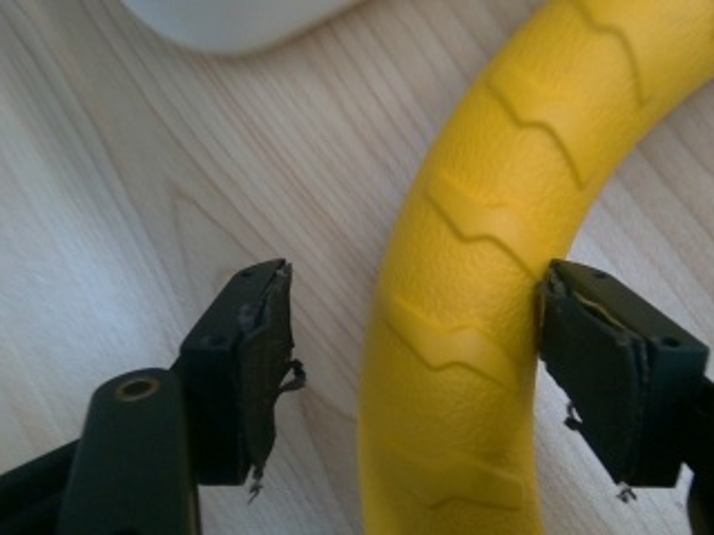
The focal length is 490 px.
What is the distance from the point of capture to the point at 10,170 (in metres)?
0.154

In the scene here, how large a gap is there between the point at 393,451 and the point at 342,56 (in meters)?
0.114

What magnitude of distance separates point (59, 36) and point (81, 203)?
0.184ft

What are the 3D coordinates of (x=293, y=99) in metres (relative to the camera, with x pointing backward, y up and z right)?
(-0.149, 0.051, -0.019)

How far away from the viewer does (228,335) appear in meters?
0.073

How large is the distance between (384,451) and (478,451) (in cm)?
1.9

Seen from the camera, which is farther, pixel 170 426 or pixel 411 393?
pixel 411 393

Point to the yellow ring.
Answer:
(483, 277)

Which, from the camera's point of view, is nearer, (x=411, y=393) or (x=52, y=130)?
(x=411, y=393)

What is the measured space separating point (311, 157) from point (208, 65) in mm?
44

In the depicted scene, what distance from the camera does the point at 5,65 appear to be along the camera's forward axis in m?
0.158

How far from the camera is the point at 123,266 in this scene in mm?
148

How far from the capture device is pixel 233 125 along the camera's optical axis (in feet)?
0.490

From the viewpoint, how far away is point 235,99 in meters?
0.150

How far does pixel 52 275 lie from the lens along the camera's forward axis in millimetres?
150

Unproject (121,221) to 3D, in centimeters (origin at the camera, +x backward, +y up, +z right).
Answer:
(-14.9, 1.4, -7.1)

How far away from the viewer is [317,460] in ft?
0.452

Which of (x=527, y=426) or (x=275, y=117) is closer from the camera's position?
(x=527, y=426)
